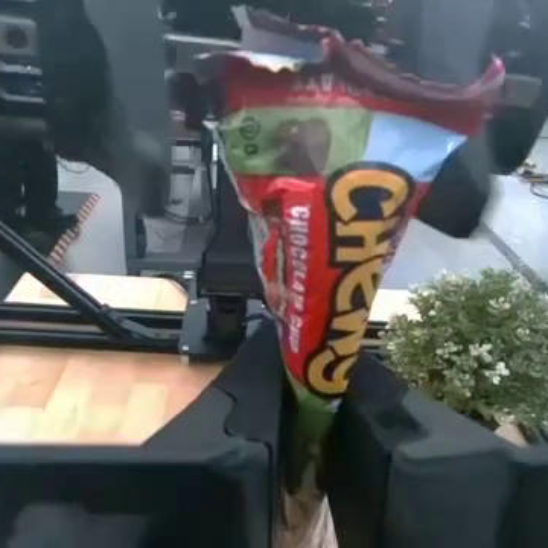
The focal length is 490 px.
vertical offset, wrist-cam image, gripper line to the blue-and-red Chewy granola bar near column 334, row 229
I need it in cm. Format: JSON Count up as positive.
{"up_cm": 3.6}
